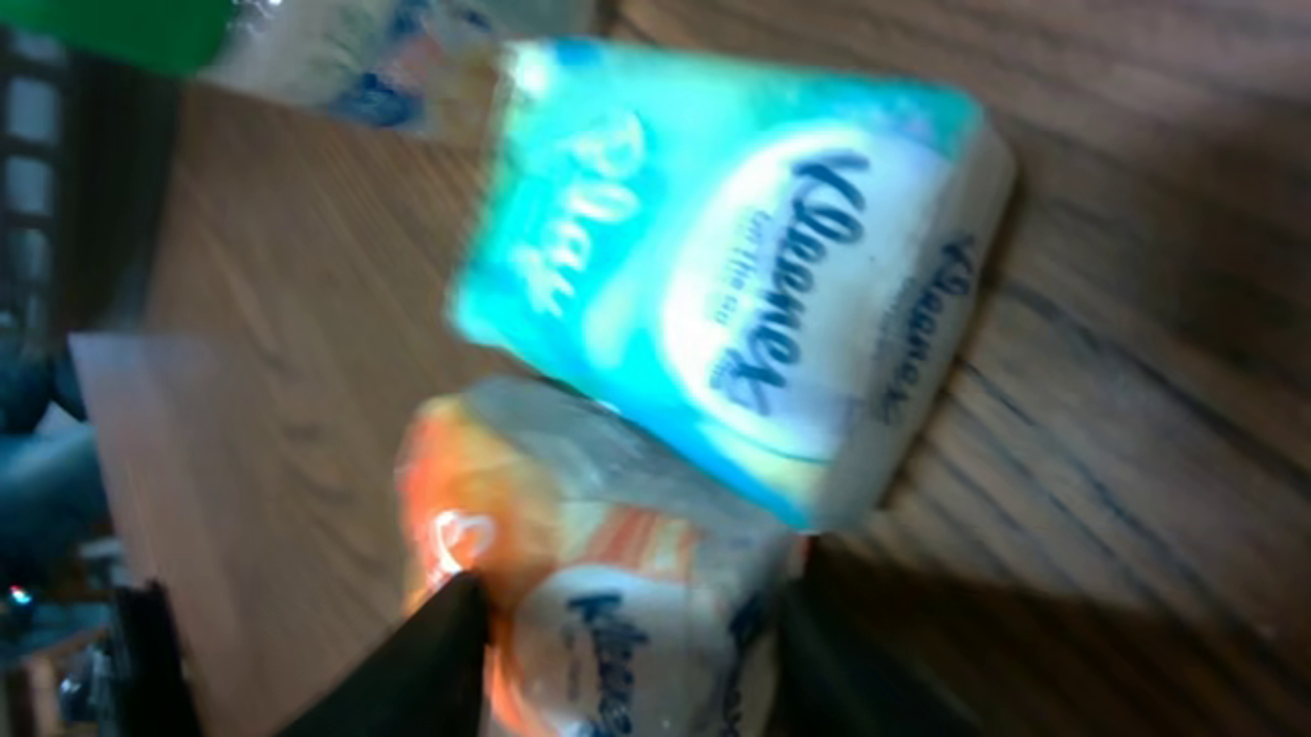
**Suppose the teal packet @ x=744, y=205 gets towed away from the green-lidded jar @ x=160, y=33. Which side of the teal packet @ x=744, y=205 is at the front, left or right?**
right

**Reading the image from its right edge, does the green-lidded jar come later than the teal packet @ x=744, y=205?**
yes

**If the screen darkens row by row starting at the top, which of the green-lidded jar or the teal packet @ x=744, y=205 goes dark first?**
the green-lidded jar

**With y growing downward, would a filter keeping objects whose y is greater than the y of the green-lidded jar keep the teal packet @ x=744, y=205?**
yes

